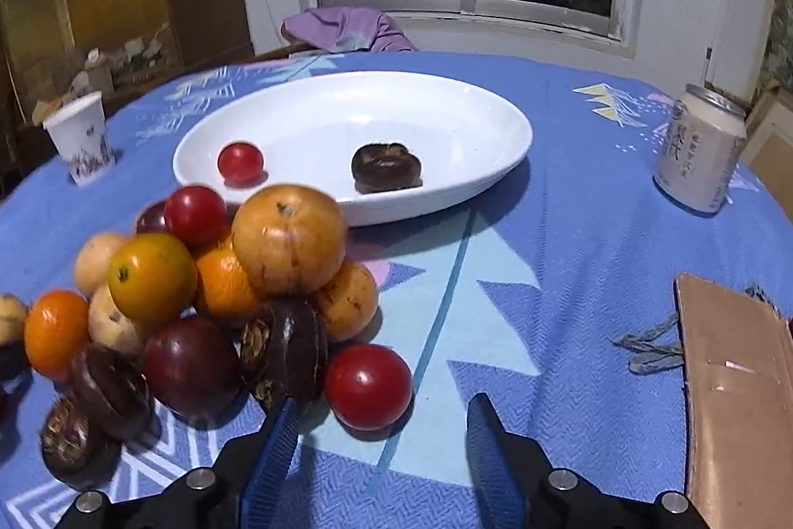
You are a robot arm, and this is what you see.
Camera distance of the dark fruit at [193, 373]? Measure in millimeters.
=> 129 mm
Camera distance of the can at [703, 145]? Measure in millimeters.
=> 199 mm
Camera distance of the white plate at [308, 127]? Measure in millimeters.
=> 323 mm
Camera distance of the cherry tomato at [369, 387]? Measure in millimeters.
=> 129 mm
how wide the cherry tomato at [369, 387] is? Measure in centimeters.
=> 3.0 cm
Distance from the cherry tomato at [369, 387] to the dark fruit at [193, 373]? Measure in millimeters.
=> 63 mm
